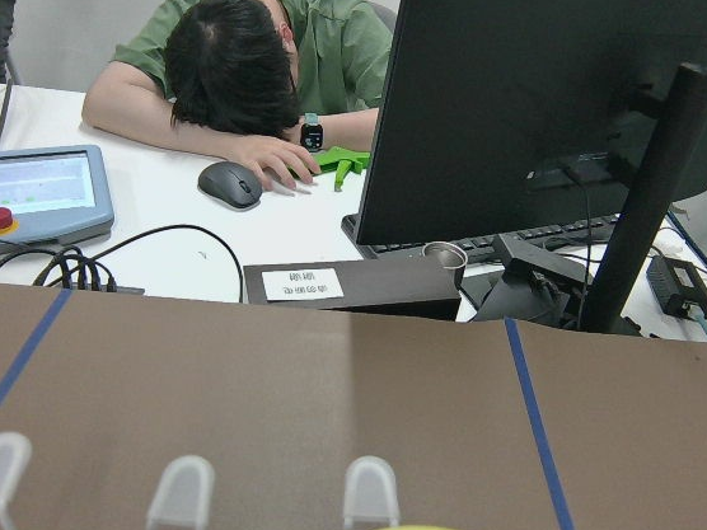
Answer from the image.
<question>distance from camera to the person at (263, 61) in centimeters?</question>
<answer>91.9</answer>
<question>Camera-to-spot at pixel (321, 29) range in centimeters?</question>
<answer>105.6</answer>
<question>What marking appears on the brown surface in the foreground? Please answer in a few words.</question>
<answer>Blue stripes</answer>
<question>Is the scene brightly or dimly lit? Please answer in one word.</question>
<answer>Brightly</answer>
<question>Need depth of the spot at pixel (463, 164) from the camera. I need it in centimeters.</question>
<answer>54.8</answer>
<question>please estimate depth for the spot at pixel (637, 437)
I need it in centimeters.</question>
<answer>45.9</answer>
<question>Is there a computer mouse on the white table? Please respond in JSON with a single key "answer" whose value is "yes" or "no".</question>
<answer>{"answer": "yes"}</answer>
